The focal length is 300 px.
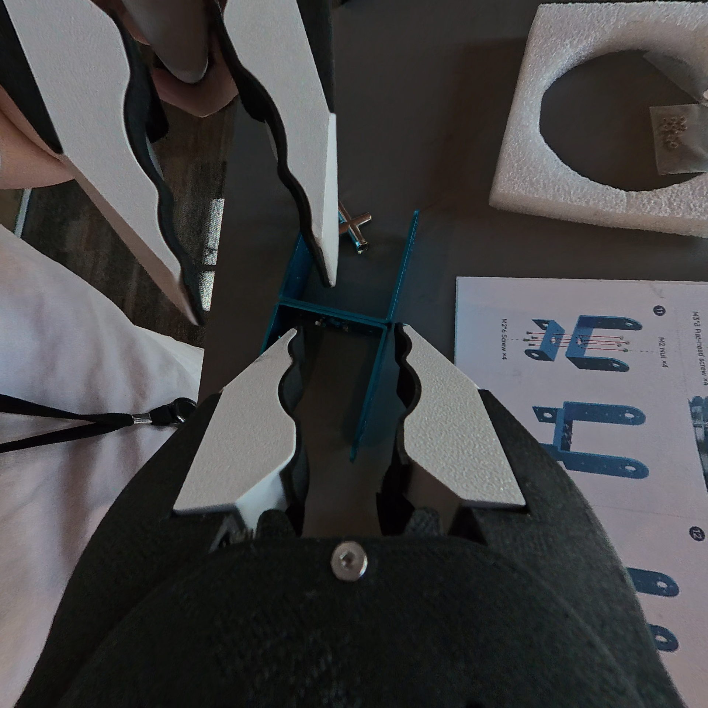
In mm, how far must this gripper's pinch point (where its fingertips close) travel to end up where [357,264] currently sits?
41

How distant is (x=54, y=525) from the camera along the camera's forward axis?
0.185m

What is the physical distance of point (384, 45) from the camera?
7.50 inches

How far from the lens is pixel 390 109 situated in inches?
7.19

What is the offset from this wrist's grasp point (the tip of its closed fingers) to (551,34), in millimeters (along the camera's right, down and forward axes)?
(107, -158, 6)

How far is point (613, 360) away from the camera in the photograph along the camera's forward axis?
14.2cm

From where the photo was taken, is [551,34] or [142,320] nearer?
[551,34]

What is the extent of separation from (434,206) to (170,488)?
0.176 m

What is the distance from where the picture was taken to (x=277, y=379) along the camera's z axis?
9.8 cm

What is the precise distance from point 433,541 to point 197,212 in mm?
1954

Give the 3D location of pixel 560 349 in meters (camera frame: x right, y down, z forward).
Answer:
(0.101, -0.002, 0.146)

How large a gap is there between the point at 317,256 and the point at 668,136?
19.7 cm

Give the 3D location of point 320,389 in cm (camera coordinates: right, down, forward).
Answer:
(-1.8, 1.9, 16.0)

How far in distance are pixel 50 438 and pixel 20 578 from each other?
2.94 inches

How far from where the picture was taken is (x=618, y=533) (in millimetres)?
125

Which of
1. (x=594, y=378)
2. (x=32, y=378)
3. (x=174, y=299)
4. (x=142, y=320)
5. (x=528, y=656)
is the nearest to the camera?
(x=528, y=656)

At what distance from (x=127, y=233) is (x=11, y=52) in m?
0.048

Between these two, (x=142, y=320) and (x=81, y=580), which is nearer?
(x=81, y=580)

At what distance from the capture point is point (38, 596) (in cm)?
17.0

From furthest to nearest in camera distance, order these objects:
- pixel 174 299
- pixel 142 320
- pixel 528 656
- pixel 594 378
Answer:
pixel 142 320 → pixel 594 378 → pixel 174 299 → pixel 528 656

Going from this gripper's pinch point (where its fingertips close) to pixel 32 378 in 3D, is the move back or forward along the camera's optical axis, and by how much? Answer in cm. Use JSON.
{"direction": "forward", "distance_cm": 4.3}

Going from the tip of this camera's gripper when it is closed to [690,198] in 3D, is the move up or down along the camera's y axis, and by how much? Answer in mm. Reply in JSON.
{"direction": "up", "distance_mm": 58}

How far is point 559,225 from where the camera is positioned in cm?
15.7

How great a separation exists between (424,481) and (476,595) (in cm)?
2.4

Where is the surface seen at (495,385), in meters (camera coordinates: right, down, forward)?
(0.070, 0.015, 0.147)

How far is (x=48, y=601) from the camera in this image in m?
0.173
